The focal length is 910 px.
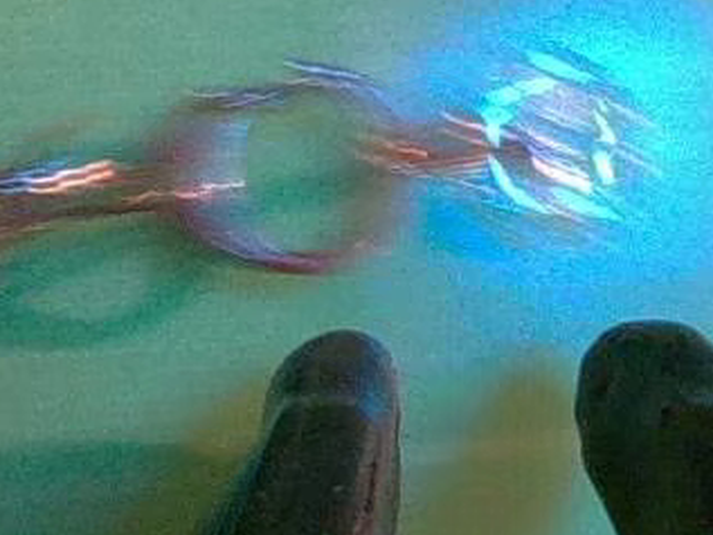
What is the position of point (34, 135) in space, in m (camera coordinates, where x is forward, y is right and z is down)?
(0.111, -0.037, -0.015)

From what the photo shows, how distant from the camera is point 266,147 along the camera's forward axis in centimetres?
11.6

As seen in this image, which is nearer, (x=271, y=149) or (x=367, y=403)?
(x=367, y=403)

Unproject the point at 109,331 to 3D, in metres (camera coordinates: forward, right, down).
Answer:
(0.111, -0.029, 0.008)

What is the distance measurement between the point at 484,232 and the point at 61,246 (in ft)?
0.170

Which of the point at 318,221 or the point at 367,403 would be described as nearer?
the point at 367,403

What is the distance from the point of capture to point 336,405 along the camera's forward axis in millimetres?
90

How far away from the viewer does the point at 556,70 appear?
0.124 m

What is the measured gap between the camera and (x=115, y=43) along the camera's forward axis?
114 millimetres

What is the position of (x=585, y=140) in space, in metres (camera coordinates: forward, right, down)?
(0.123, 0.031, -0.017)

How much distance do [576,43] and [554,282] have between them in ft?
0.108

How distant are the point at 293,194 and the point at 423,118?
0.020 meters

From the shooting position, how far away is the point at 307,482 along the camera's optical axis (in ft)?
0.241

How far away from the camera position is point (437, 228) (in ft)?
0.389

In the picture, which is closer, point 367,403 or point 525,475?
point 367,403

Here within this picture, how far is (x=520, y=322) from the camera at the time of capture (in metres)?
0.119

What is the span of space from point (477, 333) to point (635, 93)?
0.133 feet

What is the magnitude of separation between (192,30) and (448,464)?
0.062 meters

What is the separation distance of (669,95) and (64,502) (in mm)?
94

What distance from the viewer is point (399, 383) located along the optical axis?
0.375ft

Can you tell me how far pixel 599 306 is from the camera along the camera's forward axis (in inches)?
4.75
